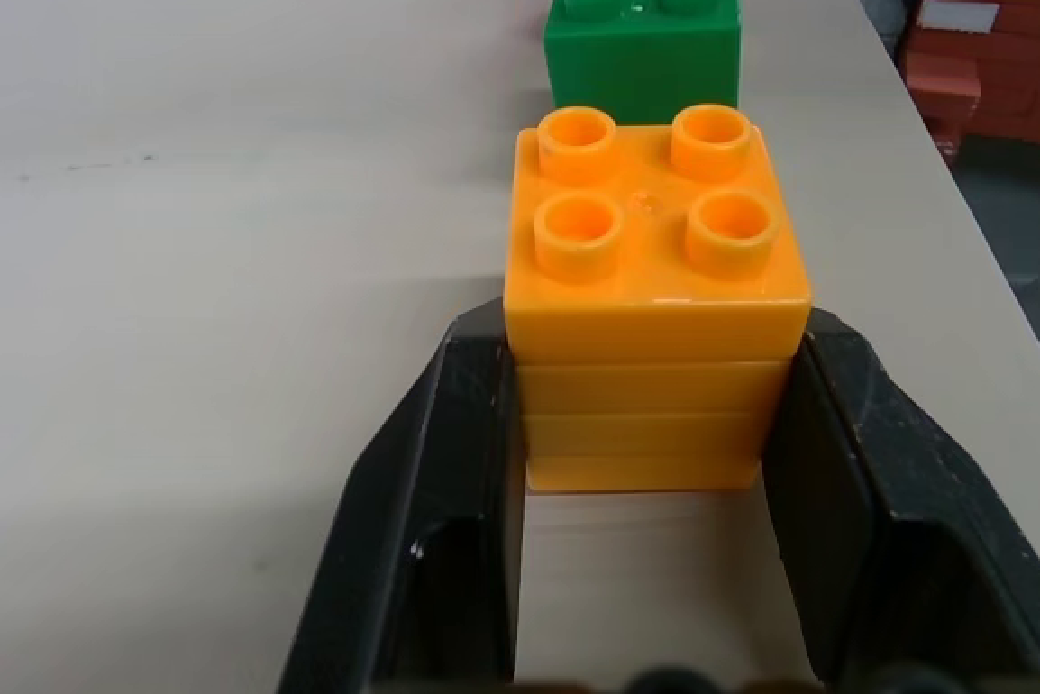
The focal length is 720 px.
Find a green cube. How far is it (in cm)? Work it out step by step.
Position in the image: (642, 31)
Edge pixels: (545, 29), (738, 18)
Size in pixels = √((738 − 545)² + (29 − 18)²) = 193 px
Actual size ≈ 2.8 cm
Depth = focal length × actual size / size in pixels = 720 × 2.8 / 193 = 10.4 cm
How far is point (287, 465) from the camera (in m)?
0.094
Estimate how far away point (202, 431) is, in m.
0.101
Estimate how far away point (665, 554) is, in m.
0.082
